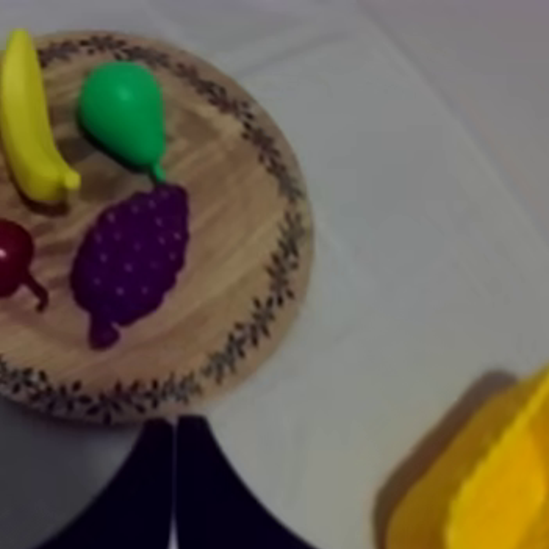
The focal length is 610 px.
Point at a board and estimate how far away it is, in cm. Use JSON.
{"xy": [238, 185], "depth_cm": 47.3}
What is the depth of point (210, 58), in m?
0.514
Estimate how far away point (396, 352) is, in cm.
47.7
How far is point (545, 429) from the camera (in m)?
0.483
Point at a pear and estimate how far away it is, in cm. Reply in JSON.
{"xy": [122, 114], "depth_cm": 41.8}
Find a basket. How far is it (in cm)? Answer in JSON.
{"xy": [532, 499], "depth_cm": 48.2}
